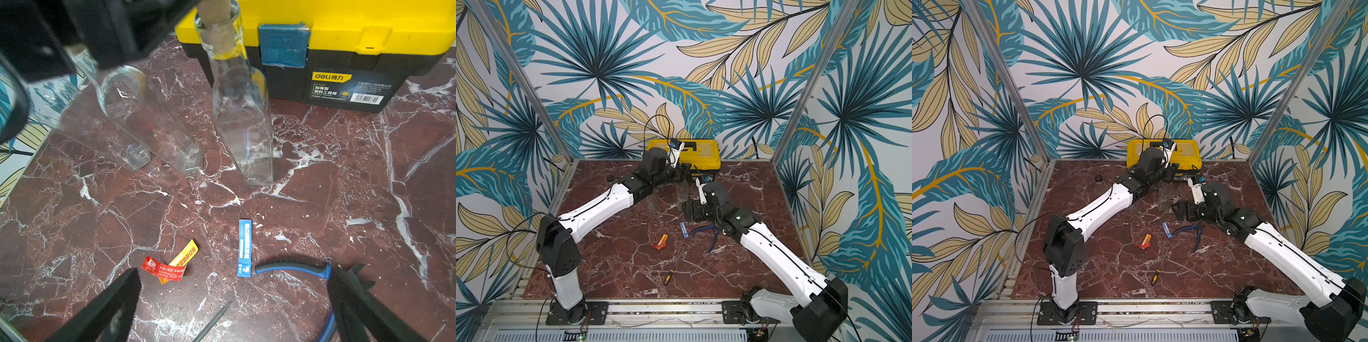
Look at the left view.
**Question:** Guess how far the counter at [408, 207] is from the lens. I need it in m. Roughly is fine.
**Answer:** ~0.28m

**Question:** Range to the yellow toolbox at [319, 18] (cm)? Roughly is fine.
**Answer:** ~23cm

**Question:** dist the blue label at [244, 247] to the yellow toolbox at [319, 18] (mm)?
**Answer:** ~310mm

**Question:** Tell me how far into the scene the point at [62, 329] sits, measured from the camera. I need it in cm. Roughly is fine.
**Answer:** ~6cm

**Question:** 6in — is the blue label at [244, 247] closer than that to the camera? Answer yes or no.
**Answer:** no

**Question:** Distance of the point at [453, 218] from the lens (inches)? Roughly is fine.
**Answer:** ~10in

